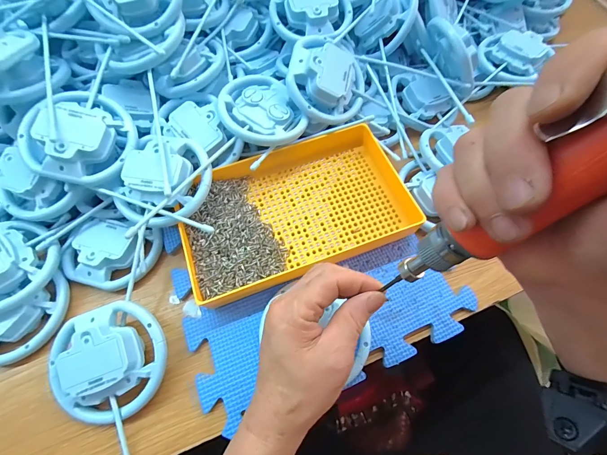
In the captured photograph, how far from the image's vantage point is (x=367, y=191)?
368 millimetres

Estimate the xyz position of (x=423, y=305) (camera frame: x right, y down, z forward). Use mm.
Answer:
(123, 80, 317)

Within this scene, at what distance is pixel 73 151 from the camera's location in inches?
11.57

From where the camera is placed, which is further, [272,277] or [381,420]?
[381,420]

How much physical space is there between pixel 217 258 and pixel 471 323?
0.407 m

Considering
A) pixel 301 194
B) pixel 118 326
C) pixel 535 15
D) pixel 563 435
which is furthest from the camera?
pixel 535 15

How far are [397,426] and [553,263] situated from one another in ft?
1.352

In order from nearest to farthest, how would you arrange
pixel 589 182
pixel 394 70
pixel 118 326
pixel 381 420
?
pixel 589 182
pixel 118 326
pixel 394 70
pixel 381 420

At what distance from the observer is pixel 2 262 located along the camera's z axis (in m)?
0.289

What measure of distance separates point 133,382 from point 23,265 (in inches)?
6.36

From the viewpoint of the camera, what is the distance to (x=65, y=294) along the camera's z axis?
32.4 centimetres

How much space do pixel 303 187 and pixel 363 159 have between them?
0.287 ft

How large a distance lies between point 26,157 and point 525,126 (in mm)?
401

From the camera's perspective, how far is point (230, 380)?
287 millimetres

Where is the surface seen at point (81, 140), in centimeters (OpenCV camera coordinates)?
(-21.5, -8.5, 29.8)

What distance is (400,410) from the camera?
0.463 m

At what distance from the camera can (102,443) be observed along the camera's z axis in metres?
0.277

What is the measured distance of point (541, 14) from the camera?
51.8 centimetres

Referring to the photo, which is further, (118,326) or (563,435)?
(118,326)

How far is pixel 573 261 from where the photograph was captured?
0.135 m

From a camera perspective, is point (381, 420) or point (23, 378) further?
point (381, 420)

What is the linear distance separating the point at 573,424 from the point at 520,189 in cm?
15.8

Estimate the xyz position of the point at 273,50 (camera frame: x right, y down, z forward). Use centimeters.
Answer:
(-4.3, -25.3, 43.7)
